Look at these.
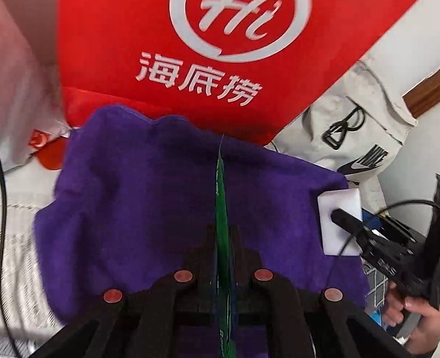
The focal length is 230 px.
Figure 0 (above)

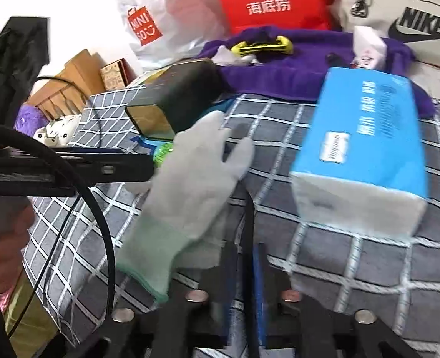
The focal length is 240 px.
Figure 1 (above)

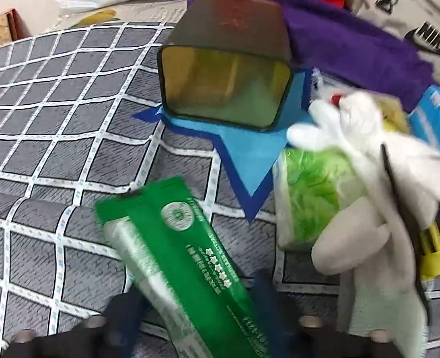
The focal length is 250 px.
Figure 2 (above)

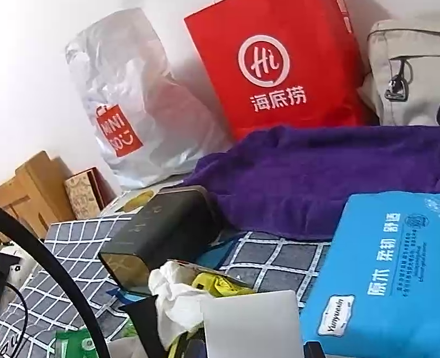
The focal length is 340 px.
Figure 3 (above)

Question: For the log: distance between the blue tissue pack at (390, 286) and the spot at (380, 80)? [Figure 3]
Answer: Around 376 millimeters

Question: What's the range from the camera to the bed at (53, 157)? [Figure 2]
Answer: Around 141 millimeters

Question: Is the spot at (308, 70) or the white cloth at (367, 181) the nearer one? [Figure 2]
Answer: The white cloth at (367, 181)

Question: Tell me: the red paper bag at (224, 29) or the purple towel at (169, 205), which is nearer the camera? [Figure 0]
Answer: The red paper bag

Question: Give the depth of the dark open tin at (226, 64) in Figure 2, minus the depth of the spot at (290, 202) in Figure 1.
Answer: -55 millimeters

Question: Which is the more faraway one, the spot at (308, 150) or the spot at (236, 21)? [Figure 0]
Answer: The spot at (308, 150)

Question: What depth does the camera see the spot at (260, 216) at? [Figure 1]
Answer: Around 186 millimeters

